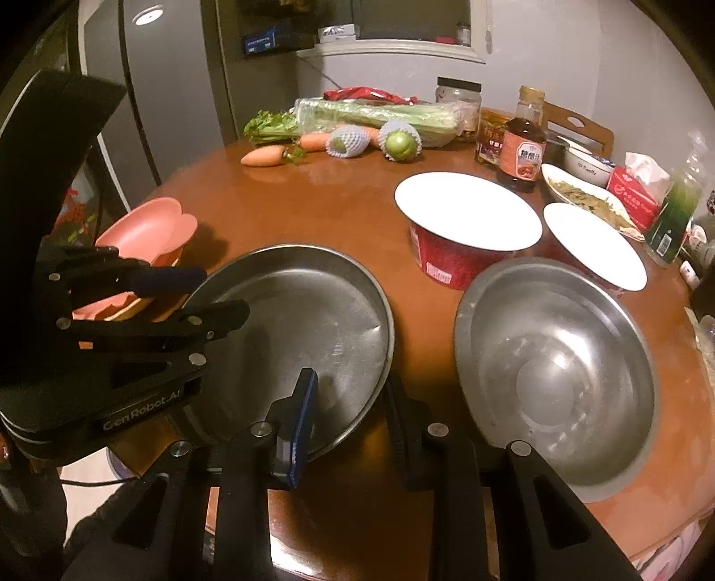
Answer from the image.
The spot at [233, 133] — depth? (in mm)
802 mm.
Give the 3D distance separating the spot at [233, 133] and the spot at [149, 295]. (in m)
0.97 m.
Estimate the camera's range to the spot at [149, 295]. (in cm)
13 cm.
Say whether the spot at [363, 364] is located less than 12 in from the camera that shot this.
Yep.
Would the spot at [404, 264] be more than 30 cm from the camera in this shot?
Nope.
